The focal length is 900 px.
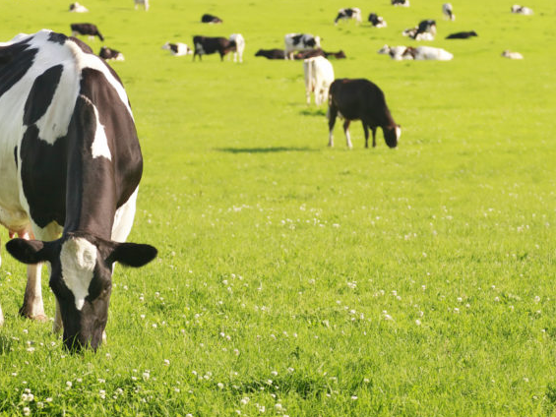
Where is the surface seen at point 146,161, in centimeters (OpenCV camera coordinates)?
(-384, -136, 2614)

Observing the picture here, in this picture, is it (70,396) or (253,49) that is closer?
(70,396)

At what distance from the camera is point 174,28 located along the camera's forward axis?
6954 cm

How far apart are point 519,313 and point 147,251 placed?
4471mm

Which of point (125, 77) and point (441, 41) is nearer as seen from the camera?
point (125, 77)

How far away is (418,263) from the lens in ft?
40.4

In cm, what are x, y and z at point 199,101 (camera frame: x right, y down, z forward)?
(-347, -470, 3967)

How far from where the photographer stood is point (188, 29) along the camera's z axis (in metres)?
68.5

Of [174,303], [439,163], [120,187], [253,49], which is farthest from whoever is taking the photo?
[253,49]

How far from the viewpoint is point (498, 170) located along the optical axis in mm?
24609

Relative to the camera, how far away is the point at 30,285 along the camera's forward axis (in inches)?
359

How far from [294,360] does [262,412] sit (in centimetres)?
118

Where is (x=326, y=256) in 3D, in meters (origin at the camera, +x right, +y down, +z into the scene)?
(0.67, 0.67, 12.73)

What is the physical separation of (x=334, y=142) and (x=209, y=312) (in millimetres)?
21392

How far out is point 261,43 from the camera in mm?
63864

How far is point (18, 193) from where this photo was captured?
8729 millimetres

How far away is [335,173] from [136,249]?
17024 mm

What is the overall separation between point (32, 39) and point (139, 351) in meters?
4.53

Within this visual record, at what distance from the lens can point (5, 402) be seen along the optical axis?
6.40 meters

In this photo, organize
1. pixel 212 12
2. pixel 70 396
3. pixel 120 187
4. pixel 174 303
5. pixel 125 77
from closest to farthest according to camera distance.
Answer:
pixel 70 396 → pixel 120 187 → pixel 174 303 → pixel 125 77 → pixel 212 12

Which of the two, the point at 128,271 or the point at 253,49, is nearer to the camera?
the point at 128,271

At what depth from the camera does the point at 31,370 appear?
6.89m

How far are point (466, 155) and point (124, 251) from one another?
2118 cm
